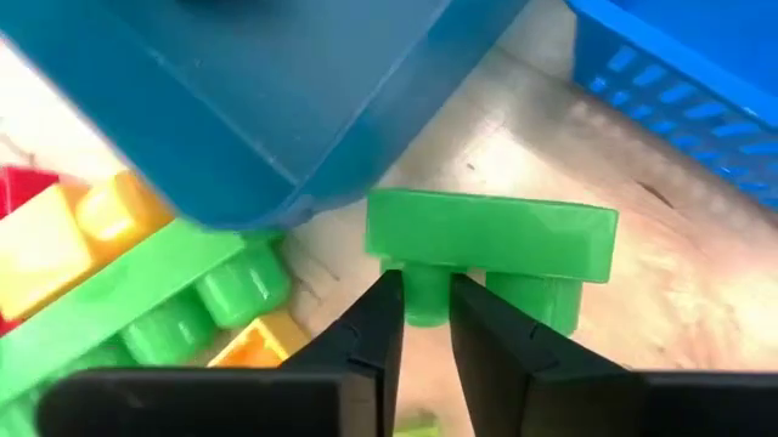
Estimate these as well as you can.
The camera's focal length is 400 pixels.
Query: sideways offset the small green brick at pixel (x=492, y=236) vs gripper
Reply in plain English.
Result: That's 0.015 m to the right.
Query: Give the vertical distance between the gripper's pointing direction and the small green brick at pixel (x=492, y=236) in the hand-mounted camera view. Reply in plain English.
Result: Shift 0.017 m up to line up.
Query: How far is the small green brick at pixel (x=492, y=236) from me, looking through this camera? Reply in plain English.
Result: It's about 0.099 m away.
